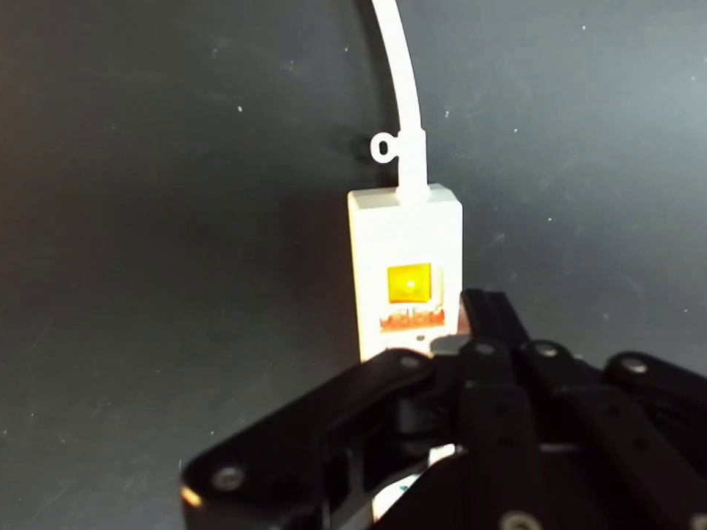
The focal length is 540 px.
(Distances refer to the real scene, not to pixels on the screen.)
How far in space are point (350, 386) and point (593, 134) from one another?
22.6 centimetres

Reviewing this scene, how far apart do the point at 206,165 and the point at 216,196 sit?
0.02 metres

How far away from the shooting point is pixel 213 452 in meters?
0.09

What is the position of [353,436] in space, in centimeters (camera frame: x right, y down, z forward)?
(0.0, 3.2, 10.1)

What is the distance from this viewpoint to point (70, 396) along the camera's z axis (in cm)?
30.3

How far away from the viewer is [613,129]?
0.27 m

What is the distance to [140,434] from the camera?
1.038 feet

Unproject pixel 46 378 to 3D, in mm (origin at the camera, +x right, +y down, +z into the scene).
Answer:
(-162, 60, 298)

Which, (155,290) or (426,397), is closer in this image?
(426,397)

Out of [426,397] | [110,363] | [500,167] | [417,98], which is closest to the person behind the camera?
[426,397]

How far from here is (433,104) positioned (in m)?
0.26

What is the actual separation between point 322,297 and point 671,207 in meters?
0.20

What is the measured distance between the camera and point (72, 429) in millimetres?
311

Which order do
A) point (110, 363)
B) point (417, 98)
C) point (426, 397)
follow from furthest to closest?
point (110, 363), point (417, 98), point (426, 397)

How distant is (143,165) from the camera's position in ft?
0.86

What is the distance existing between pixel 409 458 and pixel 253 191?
180mm

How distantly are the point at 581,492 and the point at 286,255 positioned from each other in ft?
0.71

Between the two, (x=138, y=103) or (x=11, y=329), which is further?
(x=11, y=329)

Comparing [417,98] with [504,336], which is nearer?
[504,336]

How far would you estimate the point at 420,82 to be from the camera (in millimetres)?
257

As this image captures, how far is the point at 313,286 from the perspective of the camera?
0.29 m

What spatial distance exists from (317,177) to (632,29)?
0.558ft

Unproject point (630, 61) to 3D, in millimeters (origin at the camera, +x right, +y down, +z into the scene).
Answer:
(138, -102, 262)
